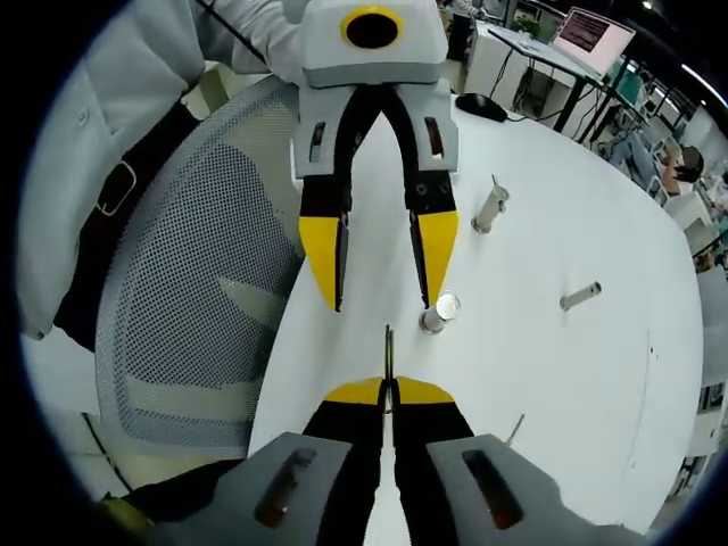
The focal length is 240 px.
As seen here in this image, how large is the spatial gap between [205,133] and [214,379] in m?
0.240

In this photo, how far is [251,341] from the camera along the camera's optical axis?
0.232 metres

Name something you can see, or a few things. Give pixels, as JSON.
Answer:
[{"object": "mesh chair", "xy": [195, 274]}]

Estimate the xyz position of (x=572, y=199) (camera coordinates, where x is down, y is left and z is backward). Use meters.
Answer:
(-0.129, -0.333, -0.298)

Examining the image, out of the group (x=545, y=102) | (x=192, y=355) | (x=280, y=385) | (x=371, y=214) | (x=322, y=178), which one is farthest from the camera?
(x=545, y=102)

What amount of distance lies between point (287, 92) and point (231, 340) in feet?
0.945

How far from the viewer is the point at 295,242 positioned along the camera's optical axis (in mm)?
287

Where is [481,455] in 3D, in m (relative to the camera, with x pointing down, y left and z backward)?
(0.050, -0.028, -0.047)

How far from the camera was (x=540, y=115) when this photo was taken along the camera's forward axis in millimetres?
1362

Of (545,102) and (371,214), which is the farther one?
(545,102)

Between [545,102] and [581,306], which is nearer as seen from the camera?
[581,306]

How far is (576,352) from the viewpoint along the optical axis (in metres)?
0.209

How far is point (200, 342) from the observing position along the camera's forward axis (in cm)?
17.3

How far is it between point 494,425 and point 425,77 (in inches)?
11.46

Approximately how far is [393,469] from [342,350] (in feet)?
0.432

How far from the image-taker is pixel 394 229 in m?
0.270

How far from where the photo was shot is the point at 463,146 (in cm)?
33.1

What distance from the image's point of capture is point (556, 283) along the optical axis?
9.58 inches
